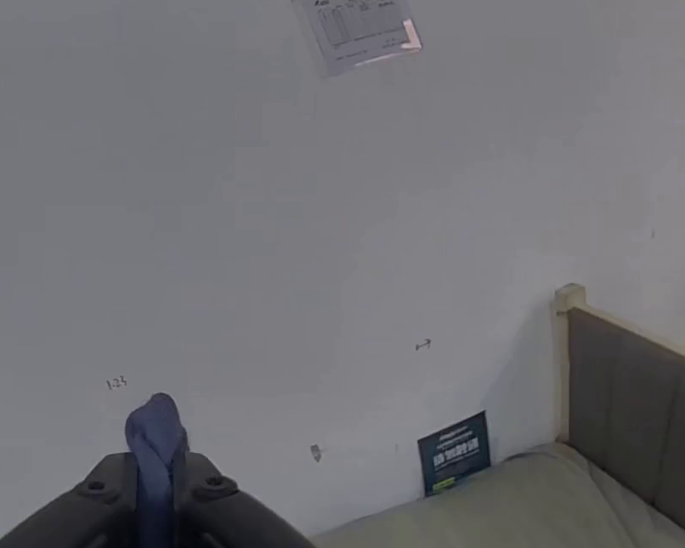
Which is the more distant of the spot at pixel (231, 50) and the spot at pixel (312, 375)? Answer in a sentence.

That would be the spot at pixel (312, 375).

The spot at pixel (184, 397) is how far from the camera, in cm? Tell me briefly.

88.4 centimeters, roughly.

Depth estimate for the spot at pixel (419, 139), please. Measure in cm. Tell me briefly.

About 92.3 centimeters from the camera.

distance camera the spot at pixel (6, 84)
Measure in cm. Tell me briefly.

Estimated at 68.4 centimeters.

What distance is the spot at pixel (557, 147) from the camera at, in cm? Tell me briefly.

Approximately 101.4 centimeters.

Please compute the straight-line distance between the spot at pixel (231, 50) and the spot at pixel (6, 84). Measure in cm. Tell me briefly.

About 43.2 centimeters.

In this picture, how far from the camera is the spot at pixel (127, 45), in cm? Answer in a sentence.

I'd estimate 74.0 centimeters.

how far is it the spot at pixel (312, 375) to the spot at pixel (127, 45)
Measure in cm. Tell me briefly.

71.9 centimeters

